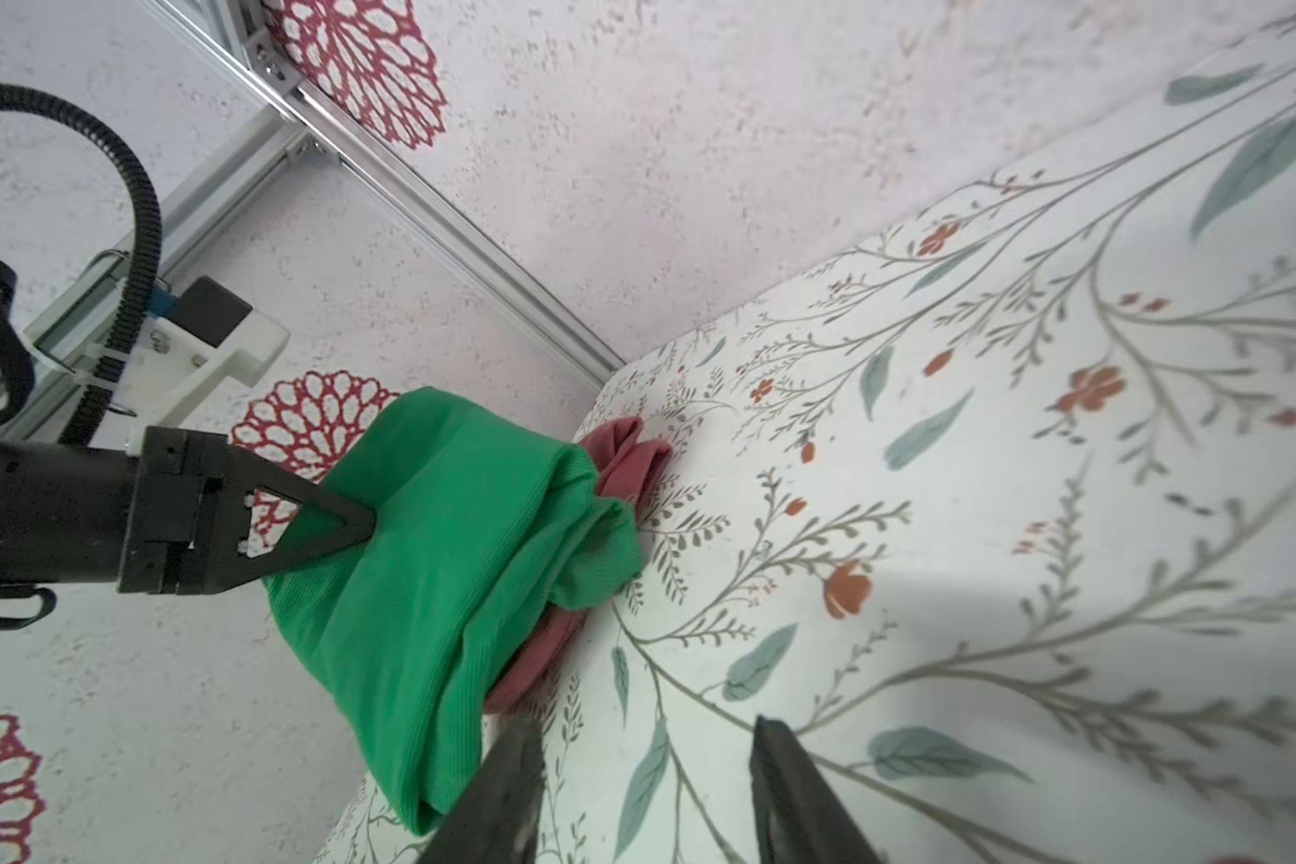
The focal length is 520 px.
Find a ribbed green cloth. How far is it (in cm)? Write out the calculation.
Pixel: (406, 618)
Edges: (338, 705), (549, 438)
Size in pixels = sqrt((549 - 338)^2 + (705 - 438)^2) = 340 px
Actual size ≈ 15.6 cm
Depth = focal length * actual size / size in pixels = 520 * 15.6 / 340 = 23.9 cm
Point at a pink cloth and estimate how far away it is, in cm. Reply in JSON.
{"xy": [629, 460], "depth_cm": 28.7}
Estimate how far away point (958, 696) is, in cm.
10.9
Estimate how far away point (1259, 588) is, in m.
0.083
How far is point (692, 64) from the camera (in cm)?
27.7
